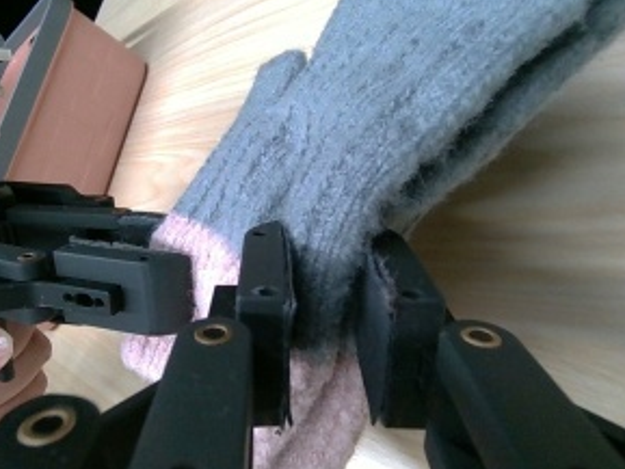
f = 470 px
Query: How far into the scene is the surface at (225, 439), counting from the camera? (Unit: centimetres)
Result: 4.9 cm
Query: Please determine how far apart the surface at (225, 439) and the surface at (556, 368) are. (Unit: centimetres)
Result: 10.6 cm
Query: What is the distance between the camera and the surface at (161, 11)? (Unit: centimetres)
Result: 42.6 cm
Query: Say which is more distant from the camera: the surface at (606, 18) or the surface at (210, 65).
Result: the surface at (210, 65)
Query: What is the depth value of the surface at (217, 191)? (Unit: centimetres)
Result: 12.8 cm
